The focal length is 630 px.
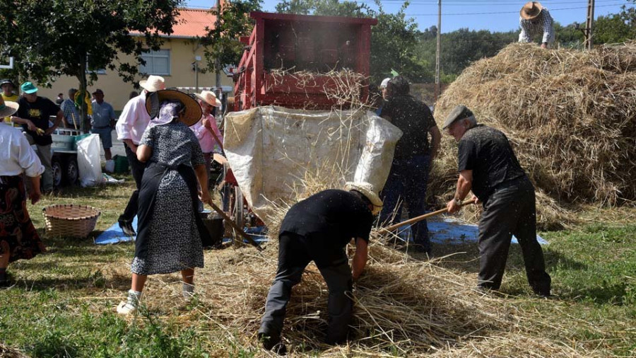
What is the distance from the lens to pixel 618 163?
9.48 meters

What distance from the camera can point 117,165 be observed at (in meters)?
13.9

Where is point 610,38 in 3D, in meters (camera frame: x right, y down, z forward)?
(11.99, -5.76, 25.80)

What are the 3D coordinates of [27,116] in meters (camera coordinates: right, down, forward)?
(-4.71, -1.02, 10.21)

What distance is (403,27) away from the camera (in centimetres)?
2155

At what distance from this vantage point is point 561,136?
9.31 m

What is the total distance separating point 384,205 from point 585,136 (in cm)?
404

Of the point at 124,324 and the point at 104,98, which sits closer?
the point at 124,324

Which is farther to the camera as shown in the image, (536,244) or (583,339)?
(536,244)

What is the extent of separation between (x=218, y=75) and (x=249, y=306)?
17.8 meters

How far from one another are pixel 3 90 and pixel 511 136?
806 cm

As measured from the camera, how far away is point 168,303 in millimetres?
4734

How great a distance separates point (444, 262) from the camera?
643 cm

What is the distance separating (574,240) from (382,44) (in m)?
14.1

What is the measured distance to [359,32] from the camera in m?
7.29

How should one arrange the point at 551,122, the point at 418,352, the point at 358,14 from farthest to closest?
1. the point at 358,14
2. the point at 551,122
3. the point at 418,352

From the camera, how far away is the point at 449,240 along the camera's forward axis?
305 inches

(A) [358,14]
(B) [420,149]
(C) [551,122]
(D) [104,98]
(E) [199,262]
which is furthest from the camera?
(D) [104,98]

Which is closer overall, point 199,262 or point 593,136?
point 199,262

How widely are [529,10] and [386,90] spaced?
5200 mm

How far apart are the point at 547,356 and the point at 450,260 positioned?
9.35 feet

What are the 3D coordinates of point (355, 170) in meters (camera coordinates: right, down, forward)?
(0.38, -0.09, 6.47)

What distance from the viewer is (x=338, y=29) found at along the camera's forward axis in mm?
7293
